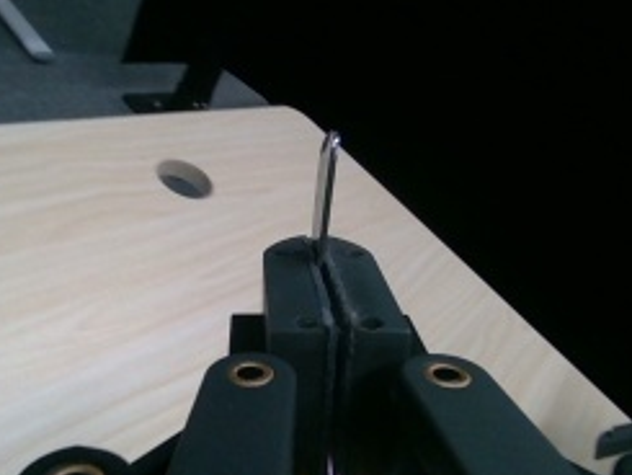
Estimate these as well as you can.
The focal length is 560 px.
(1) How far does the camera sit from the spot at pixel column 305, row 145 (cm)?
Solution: ~61.7cm
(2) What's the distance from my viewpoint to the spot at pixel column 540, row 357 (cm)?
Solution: ~54.4cm
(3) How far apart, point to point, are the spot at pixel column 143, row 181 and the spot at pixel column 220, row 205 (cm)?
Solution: ~6.6cm
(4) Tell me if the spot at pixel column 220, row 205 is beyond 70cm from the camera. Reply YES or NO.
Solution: NO
